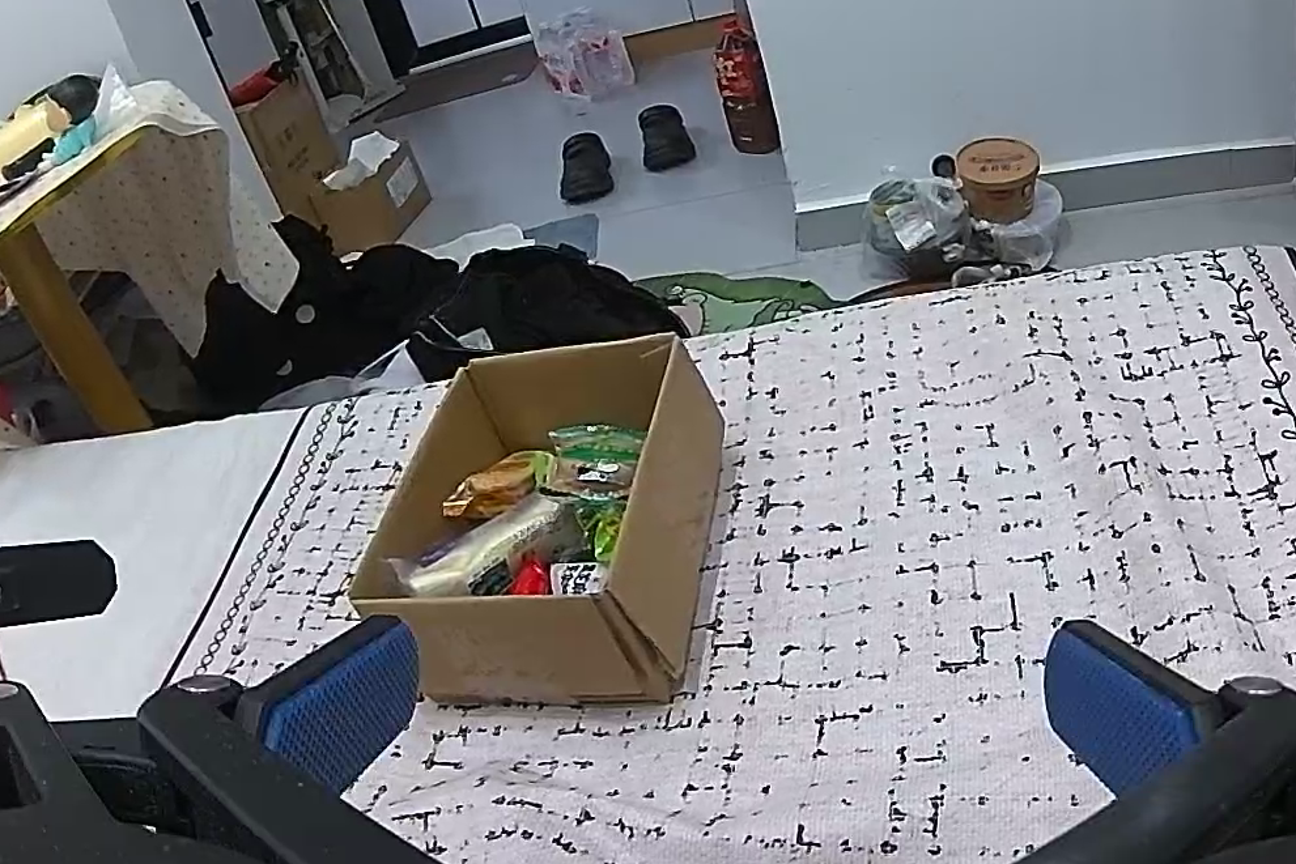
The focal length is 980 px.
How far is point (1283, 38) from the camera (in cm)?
139.1
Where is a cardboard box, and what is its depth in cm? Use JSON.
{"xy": [617, 646], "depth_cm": 45.7}
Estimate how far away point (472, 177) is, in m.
2.411
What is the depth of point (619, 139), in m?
2.317
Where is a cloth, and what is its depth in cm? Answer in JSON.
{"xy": [160, 215], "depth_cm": 127.1}
